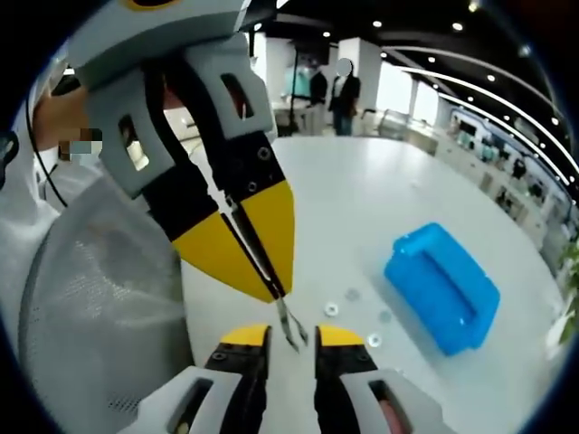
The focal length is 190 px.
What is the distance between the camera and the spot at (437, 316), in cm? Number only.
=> 15.2
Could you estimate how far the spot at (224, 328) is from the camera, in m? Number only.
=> 0.171
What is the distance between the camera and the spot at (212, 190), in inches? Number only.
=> 14.8
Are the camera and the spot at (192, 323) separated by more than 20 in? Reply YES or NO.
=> NO
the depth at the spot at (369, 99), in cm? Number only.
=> 281.7
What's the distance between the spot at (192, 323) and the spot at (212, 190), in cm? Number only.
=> 28.4
